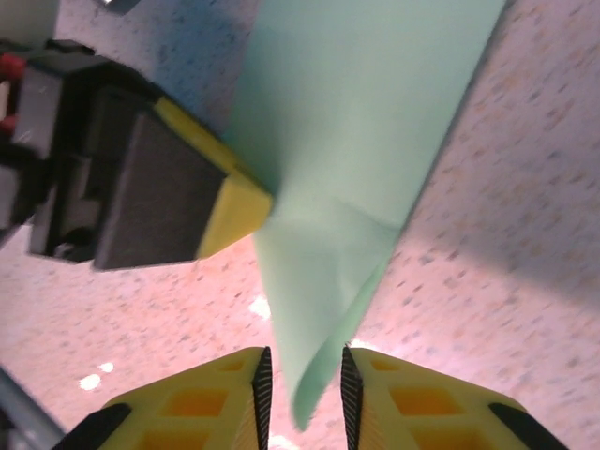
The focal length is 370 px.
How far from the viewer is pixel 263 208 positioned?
0.157 meters

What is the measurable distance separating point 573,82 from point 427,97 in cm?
4.4

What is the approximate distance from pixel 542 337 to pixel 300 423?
11.3 centimetres

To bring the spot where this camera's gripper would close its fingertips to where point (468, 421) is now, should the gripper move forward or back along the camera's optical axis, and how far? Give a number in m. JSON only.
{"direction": "back", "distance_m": 0.036}

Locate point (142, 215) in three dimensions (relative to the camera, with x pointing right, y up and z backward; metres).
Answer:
(-0.053, 0.005, -0.122)

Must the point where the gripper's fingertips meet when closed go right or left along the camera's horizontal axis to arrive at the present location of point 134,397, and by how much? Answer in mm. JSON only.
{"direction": "left", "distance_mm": 32}

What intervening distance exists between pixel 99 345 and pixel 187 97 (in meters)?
0.179

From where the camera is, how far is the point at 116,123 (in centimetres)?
11.5

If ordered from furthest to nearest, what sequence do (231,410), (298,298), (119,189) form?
1. (298,298)
2. (119,189)
3. (231,410)

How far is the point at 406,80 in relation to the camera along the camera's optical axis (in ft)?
0.450

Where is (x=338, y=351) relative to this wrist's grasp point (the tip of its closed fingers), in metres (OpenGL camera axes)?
(0.015, -0.020, -0.069)

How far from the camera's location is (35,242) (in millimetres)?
123

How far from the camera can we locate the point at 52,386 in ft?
0.936

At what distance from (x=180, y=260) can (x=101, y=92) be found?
0.198 ft

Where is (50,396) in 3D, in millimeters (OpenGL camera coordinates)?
(-200, -133, -288)

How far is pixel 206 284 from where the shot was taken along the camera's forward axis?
0.644 feet

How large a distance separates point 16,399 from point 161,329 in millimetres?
212

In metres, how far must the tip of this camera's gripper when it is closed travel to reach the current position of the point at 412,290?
0.067

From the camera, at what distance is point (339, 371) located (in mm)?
163

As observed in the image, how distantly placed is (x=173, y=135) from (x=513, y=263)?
122 mm

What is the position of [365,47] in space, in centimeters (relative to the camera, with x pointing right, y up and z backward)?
(2.5, 7.1, -14.3)

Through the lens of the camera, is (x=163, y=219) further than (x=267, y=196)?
No

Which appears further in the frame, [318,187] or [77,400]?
[77,400]

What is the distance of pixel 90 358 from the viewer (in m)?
0.256

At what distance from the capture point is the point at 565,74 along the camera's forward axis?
0.375 ft

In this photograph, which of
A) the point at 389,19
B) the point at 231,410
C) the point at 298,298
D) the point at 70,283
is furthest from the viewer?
the point at 70,283

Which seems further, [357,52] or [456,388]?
[357,52]
